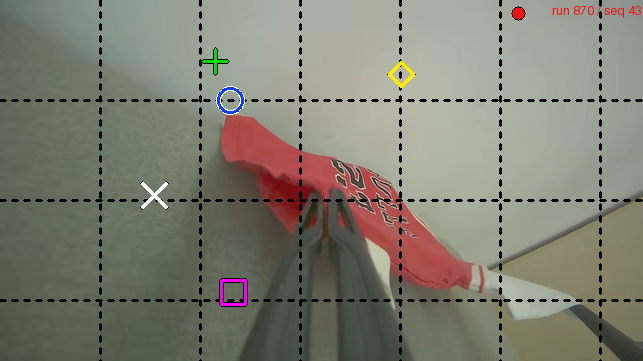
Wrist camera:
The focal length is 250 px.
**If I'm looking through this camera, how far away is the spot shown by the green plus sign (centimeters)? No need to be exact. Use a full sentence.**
The photo places the spot shown by the green plus sign at a depth of 35 centimeters.

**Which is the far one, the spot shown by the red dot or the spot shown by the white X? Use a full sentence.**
Seen from the camera, of the spot shown by the red dot and the spot shown by the white X the further one is the spot shown by the red dot.

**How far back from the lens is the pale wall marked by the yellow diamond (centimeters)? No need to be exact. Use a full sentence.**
From the look of it, the pale wall marked by the yellow diamond is 43 centimeters from the camera.

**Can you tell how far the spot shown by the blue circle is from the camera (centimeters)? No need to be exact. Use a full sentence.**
Looking through the camera, the spot shown by the blue circle is about 39 centimeters away.

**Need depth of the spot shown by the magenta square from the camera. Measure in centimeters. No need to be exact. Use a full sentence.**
The z-distance from the camera to the spot shown by the magenta square is 17 centimeters.

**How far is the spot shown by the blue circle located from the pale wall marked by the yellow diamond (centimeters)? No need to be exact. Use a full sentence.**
The pale wall marked by the yellow diamond lies at a distance from the spot shown by the blue circle of about 30 centimeters.

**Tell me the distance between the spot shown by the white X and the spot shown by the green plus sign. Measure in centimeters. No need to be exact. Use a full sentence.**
The estimated distance from the spot shown by the green plus sign to the spot shown by the white X is 27 centimeters.

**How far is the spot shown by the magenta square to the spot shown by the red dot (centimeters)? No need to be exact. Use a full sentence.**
The straight-line distance between the spot shown by the magenta square and the spot shown by the red dot is 59 centimeters.

